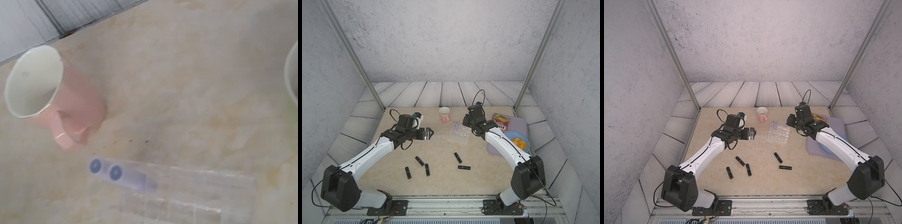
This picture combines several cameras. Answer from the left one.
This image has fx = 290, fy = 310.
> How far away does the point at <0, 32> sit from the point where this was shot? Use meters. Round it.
around 0.49 meters
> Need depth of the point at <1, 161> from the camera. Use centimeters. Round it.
around 45 centimeters
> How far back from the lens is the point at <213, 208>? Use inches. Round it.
around 12 inches
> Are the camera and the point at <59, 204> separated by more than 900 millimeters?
no
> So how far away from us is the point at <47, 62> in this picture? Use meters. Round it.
around 0.34 meters
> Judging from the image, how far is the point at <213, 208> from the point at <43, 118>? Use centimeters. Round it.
around 20 centimeters
